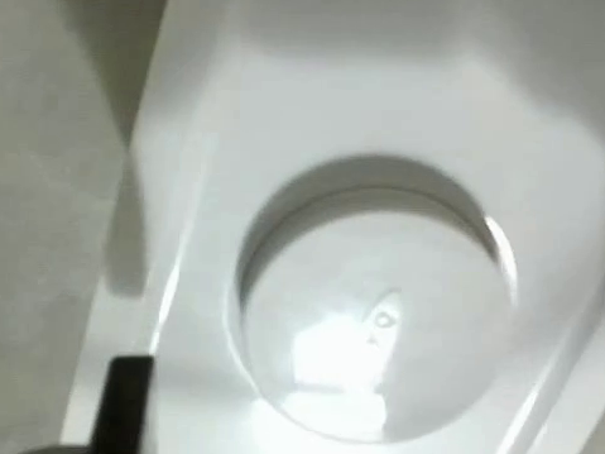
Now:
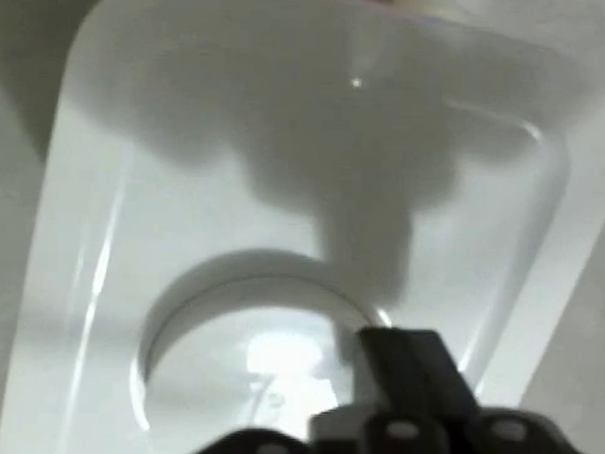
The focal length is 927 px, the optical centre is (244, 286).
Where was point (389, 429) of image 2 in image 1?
on the gripper
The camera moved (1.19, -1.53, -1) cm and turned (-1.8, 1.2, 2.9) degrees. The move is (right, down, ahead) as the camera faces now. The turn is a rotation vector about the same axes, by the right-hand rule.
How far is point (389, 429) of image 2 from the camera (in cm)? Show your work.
Match in image 1: it moves with the camera, so can't triangulate
Estimated depth ≈ 12.6 cm
